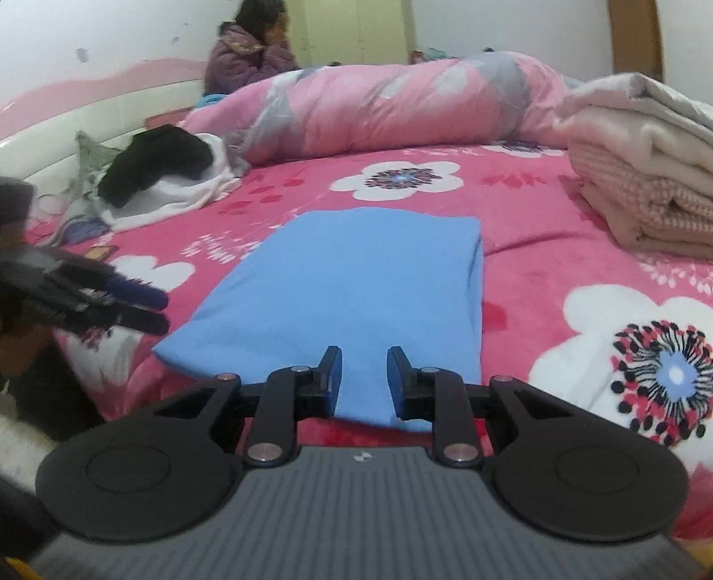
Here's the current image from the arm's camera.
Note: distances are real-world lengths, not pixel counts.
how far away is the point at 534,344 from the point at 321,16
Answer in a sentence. Between the point at 321,16 and the point at 534,344, the distance is 262.3 centimetres.
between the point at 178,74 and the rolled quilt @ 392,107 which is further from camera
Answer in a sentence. Between the rolled quilt @ 392,107 and the point at 178,74, the one that lies farther from the camera is the point at 178,74.
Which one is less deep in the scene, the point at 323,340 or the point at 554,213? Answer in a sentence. From the camera's viewpoint, the closer of the point at 323,340 and the point at 554,213 is the point at 323,340.
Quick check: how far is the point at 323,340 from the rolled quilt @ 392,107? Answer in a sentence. Measured in 3D, the distance from the point at 323,340 to the rolled quilt @ 392,107 is 73.4 centimetres.
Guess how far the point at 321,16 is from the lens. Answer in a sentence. Judging by eye, the point at 321,16 is 189.3 centimetres from the camera.
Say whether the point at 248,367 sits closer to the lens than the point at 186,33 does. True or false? true
